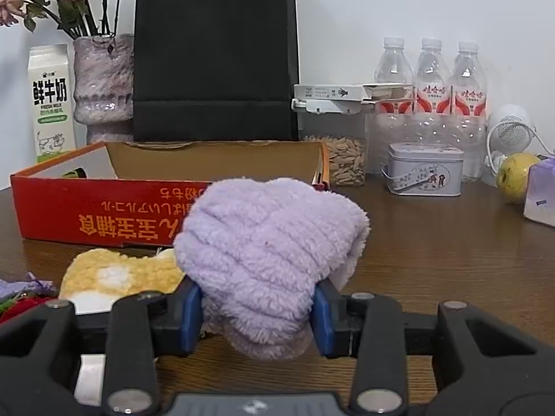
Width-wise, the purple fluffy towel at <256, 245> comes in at 0.05 m.
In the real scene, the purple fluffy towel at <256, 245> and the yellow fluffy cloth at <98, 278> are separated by 0.14 m, point to point.
